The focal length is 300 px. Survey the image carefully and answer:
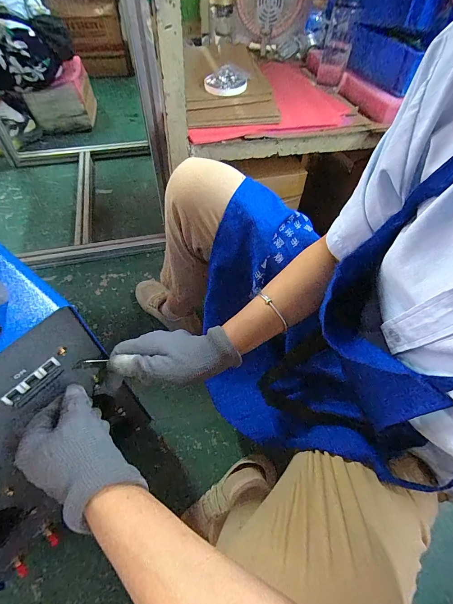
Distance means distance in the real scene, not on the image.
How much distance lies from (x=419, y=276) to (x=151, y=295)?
671mm

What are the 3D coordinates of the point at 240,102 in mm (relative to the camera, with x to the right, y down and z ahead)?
(30, -453, 681)

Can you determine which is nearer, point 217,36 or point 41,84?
point 217,36

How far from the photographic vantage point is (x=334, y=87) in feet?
2.55

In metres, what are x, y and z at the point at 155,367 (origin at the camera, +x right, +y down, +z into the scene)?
(-0.074, 0.068, 0.313)

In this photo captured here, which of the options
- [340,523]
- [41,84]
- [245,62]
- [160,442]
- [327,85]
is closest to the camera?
[340,523]

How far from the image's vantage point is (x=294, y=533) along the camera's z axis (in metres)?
0.27

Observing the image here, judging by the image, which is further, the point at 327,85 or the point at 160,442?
the point at 327,85

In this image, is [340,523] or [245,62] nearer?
[340,523]

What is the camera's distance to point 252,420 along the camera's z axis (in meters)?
0.49

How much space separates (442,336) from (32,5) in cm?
173.0

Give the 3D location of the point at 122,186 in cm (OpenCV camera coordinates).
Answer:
(-40.0, -44.4, 115.8)

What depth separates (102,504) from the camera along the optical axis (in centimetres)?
20.8

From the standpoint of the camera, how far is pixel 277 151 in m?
0.66

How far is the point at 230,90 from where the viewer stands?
680 mm

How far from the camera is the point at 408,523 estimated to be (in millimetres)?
308

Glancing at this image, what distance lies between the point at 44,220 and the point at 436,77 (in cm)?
115.8

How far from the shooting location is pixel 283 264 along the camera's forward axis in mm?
455

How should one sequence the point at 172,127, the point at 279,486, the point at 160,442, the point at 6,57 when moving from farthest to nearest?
the point at 6,57
the point at 160,442
the point at 172,127
the point at 279,486

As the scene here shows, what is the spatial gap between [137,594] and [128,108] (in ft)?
5.79

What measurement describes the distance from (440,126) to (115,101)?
1.67 metres

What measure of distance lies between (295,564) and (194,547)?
0.10 metres

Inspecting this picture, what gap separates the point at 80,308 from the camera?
831mm
